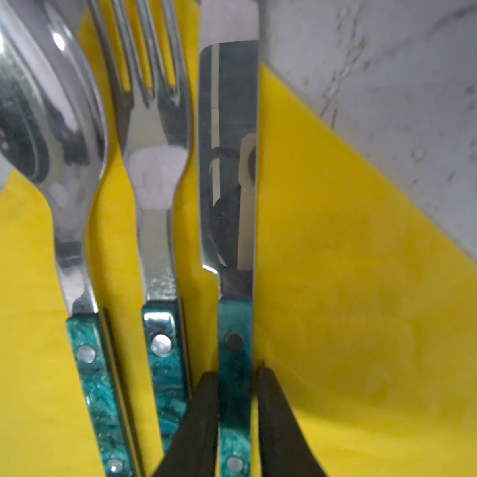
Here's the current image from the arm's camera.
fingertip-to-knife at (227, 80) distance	9.2 cm
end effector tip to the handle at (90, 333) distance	5.1 cm
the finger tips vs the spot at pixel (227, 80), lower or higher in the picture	lower
